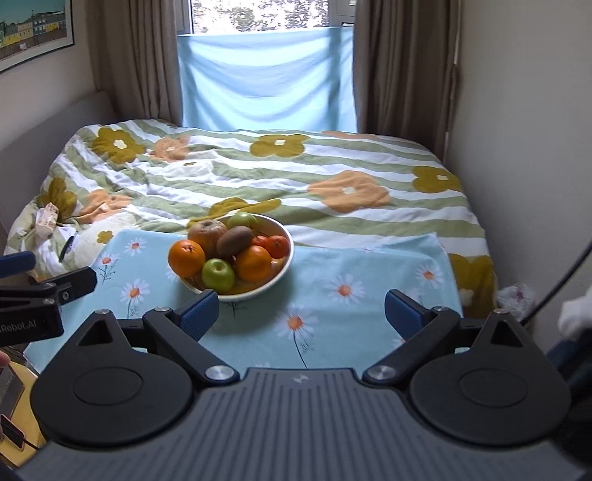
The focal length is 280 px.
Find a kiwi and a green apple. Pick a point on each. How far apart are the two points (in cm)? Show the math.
Kiwi: at (237, 239), depth: about 42.9 cm
Green apple: at (217, 273), depth: about 39.6 cm
Difference across the image: about 5.5 cm
Depth difference = 42.9 - 39.6 = 3.3 cm
Distance = sqrt(difference across the image^2 + depth difference^2) = sqrt(5.5^2 + 3.3^2) = 6.4 cm
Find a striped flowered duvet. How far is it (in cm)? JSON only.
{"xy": [344, 189], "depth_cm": 98.4}
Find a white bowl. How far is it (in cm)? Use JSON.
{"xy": [268, 226], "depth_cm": 51.5}
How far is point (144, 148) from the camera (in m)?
1.305
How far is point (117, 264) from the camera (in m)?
0.474
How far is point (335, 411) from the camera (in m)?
0.046
